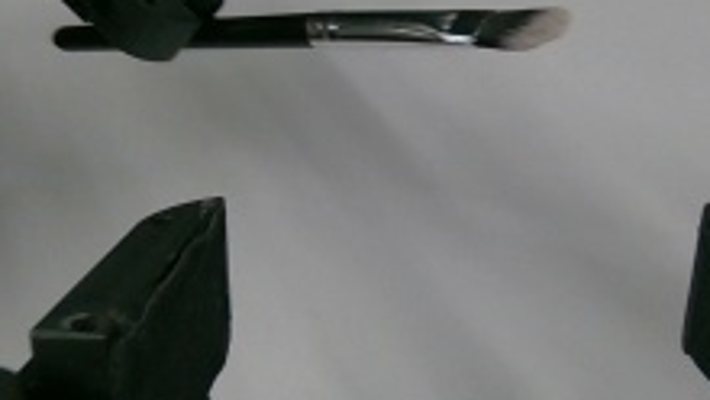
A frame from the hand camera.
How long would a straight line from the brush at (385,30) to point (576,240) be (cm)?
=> 12.5 centimeters
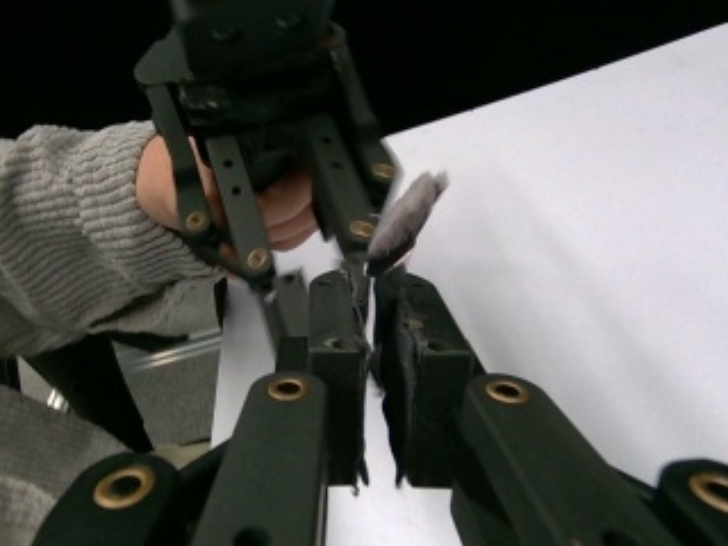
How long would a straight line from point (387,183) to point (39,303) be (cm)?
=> 26.1 centimeters
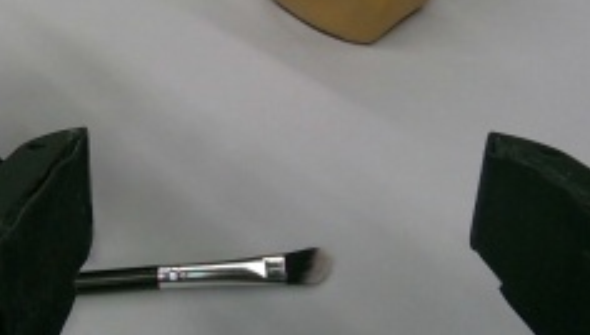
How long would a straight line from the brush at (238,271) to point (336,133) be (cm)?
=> 7.0 centimeters
